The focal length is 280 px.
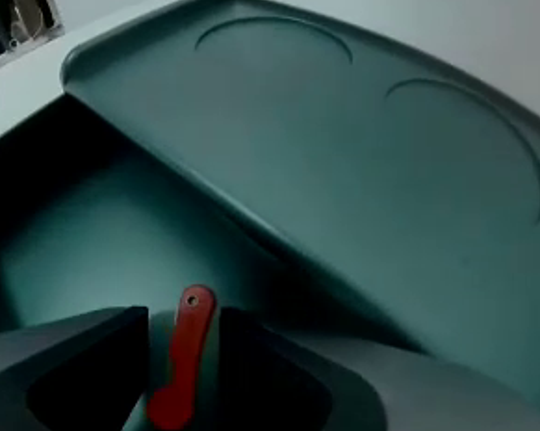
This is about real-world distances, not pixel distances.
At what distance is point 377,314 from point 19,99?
0.317m

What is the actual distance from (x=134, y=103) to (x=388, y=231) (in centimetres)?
10.6

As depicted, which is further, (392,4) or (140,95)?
(392,4)

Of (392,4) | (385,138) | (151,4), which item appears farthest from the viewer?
(151,4)

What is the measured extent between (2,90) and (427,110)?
0.365 meters

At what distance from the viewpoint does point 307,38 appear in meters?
0.139

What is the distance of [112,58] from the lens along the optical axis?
0.371 feet

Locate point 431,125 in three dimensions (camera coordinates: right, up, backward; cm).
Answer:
(7.0, 3.5, -11.4)

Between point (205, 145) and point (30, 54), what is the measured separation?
0.348 meters

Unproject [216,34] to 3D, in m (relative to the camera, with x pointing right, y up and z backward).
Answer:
(-0.025, 0.100, -0.134)

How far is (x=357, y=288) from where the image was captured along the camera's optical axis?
0.258 ft

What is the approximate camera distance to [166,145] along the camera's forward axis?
0.302ft

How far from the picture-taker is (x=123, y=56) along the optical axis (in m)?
0.116

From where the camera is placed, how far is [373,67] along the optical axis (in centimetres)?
13.0

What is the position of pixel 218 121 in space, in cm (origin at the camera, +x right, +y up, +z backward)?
(-1.9, 3.6, -10.2)

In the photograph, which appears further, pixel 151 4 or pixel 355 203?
pixel 151 4

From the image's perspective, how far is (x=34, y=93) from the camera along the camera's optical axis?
0.190m

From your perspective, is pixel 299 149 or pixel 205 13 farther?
pixel 205 13

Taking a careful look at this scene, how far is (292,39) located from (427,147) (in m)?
0.088

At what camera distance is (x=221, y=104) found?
0.349 feet

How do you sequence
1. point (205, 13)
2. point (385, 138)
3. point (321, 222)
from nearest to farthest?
point (321, 222) < point (385, 138) < point (205, 13)

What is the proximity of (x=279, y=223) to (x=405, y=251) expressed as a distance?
39 mm

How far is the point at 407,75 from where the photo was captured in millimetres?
130
